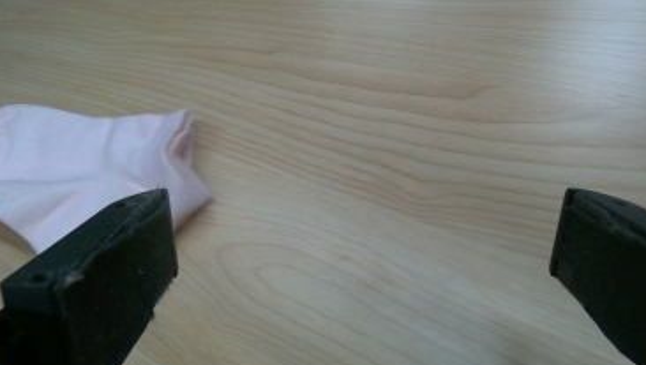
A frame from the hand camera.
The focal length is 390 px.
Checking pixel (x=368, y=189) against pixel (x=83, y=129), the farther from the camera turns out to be pixel (x=83, y=129).
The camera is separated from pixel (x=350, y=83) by 21.2 cm.
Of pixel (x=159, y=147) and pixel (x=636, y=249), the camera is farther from pixel (x=159, y=147).
